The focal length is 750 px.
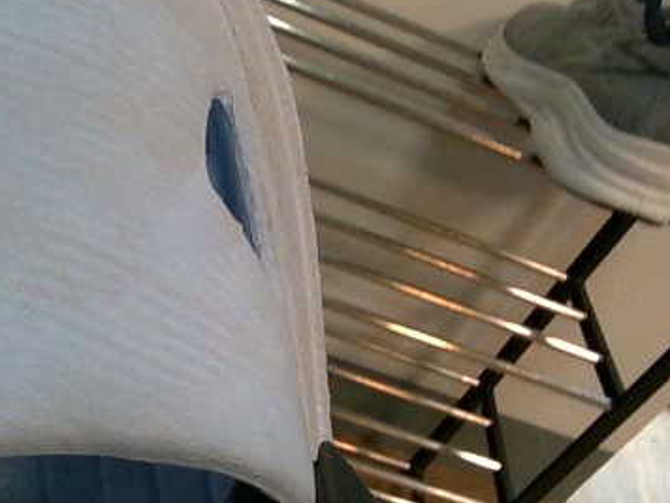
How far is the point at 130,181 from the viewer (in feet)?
0.254

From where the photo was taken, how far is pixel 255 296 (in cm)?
8.6

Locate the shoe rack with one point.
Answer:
[426,247]

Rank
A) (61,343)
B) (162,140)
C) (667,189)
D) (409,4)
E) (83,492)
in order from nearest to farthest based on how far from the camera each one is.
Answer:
(61,343) < (162,140) < (83,492) < (667,189) < (409,4)

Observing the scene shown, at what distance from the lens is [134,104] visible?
0.084 meters

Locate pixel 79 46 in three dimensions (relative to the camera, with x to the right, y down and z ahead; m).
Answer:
(-0.028, -0.023, 0.082)

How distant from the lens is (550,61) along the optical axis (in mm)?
480

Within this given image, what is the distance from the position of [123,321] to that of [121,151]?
20 millimetres

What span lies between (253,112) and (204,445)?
0.052 m

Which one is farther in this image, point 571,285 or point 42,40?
point 571,285

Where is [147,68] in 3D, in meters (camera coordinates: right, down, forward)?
(-0.022, -0.022, 0.089)

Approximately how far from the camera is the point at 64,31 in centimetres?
8.2

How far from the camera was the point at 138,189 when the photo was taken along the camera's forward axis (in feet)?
0.255

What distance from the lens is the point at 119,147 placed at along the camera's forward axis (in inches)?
3.11

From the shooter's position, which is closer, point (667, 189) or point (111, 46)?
point (111, 46)

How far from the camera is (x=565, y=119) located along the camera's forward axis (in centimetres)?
46.2

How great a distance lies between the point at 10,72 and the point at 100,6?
1.7 centimetres

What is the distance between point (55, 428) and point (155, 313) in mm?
15
